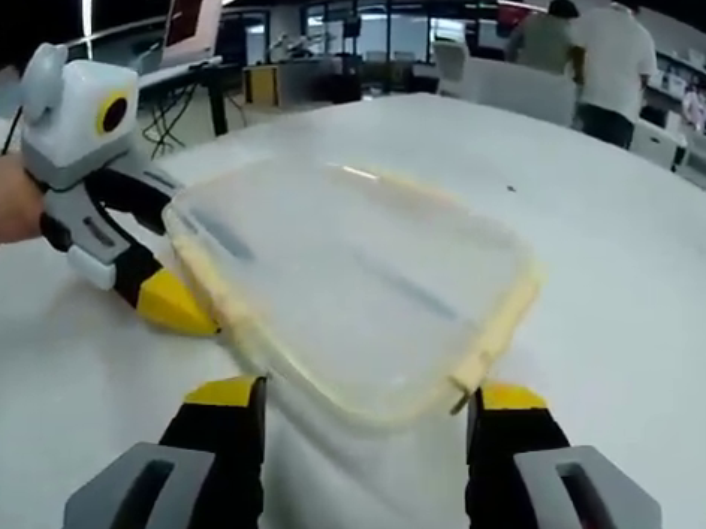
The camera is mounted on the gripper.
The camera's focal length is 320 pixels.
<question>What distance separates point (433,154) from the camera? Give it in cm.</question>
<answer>Looks like 40.9 cm.</answer>
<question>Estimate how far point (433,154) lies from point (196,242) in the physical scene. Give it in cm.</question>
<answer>roughly 35.0 cm</answer>
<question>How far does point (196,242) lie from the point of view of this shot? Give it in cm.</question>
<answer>15.1 cm from the camera.</answer>
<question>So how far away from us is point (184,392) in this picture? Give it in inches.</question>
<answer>The depth is 5.5 in.</answer>
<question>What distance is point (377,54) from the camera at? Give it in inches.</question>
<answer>Around 171.4 in.</answer>
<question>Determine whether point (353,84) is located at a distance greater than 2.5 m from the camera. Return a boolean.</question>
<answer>true</answer>
